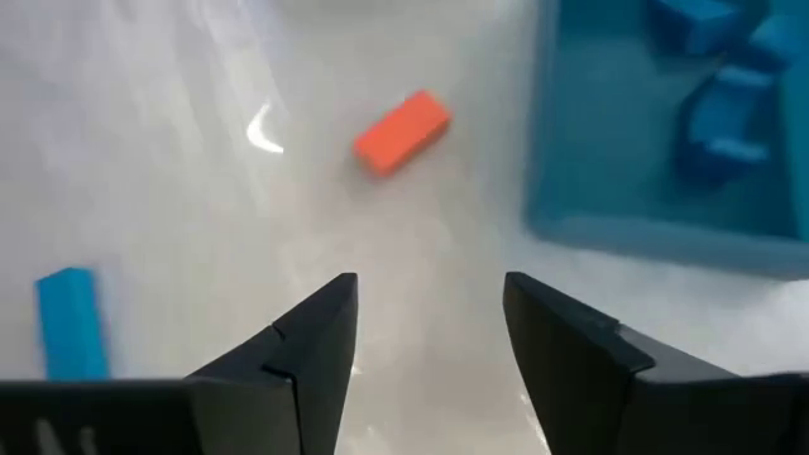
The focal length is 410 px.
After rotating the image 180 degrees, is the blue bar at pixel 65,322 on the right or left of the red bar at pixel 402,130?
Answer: right
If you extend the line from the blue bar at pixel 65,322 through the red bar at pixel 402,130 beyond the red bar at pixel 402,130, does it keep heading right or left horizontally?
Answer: right
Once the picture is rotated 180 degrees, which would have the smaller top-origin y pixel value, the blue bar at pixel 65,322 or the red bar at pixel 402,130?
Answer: the blue bar
